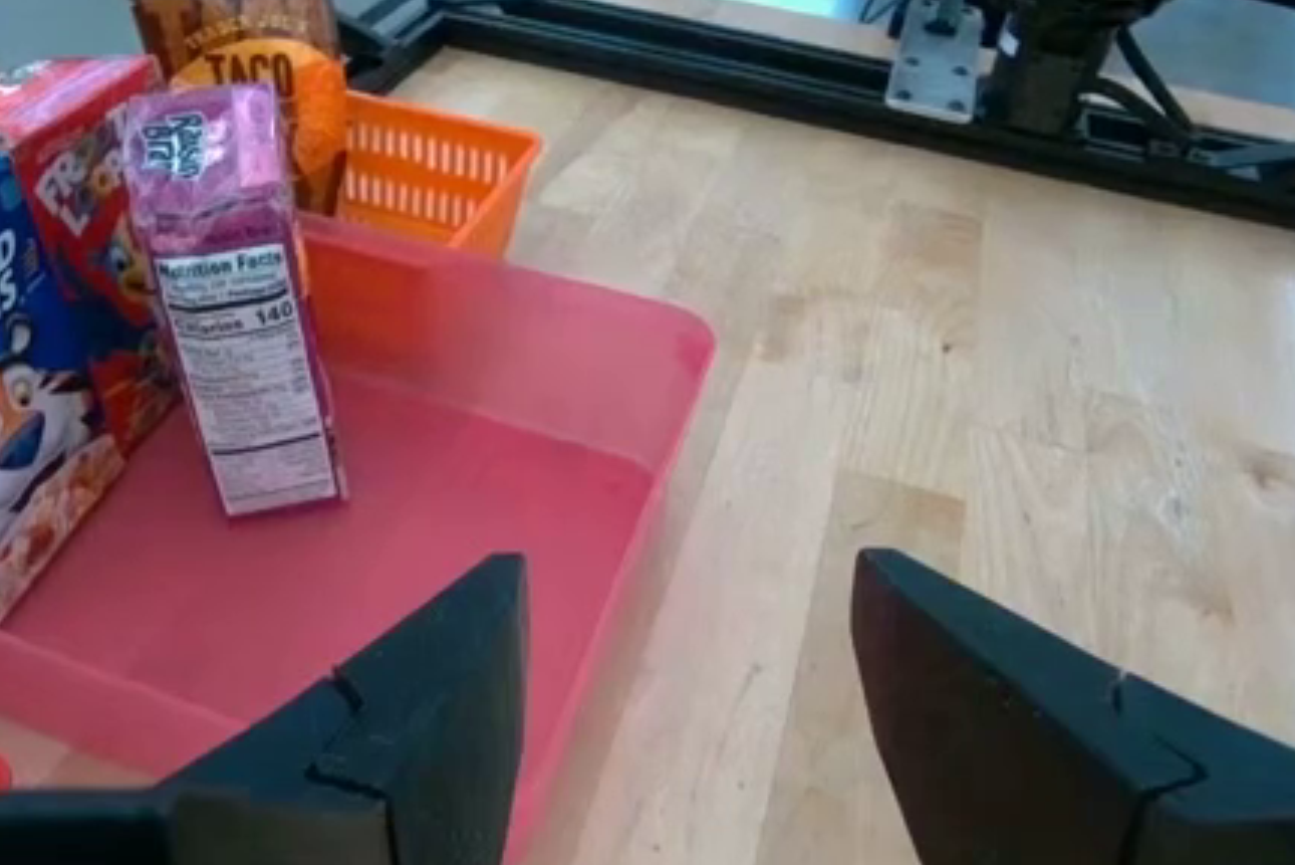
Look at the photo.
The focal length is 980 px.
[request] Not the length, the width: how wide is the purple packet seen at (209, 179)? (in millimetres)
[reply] Roughly 36 millimetres.
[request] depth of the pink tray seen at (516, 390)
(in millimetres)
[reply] 371 millimetres from the camera.
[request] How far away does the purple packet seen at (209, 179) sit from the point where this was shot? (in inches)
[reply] 10.0 inches.
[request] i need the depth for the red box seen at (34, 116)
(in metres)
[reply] Close to 0.274 metres.
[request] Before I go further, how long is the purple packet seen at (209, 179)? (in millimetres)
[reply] It comes to about 127 millimetres.
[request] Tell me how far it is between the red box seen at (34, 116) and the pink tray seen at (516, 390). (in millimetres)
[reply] Best guess: 178 millimetres.
